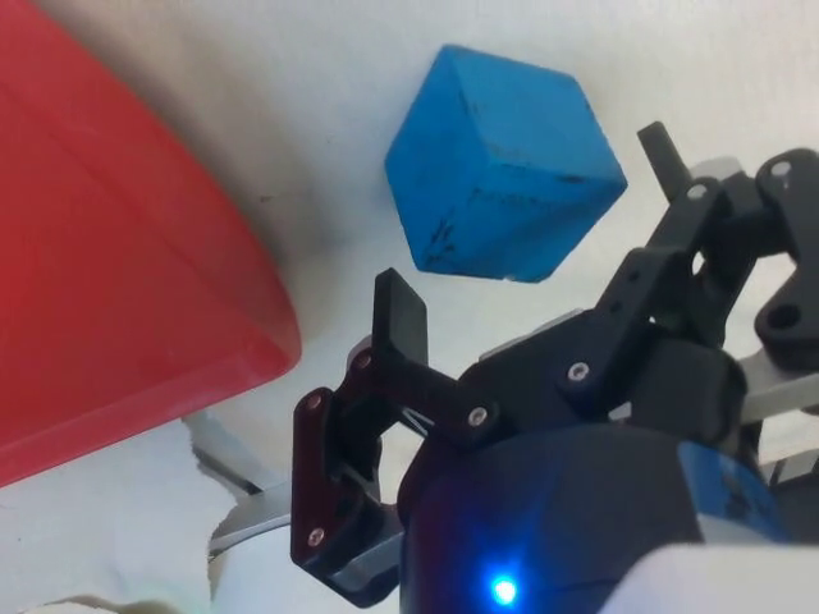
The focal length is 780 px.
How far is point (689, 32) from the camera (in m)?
0.25
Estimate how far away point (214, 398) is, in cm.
34.0
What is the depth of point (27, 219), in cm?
24.9
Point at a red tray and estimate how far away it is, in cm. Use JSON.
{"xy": [115, 267], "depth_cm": 27.7}
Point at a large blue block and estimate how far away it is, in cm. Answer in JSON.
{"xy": [503, 161], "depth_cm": 20.9}
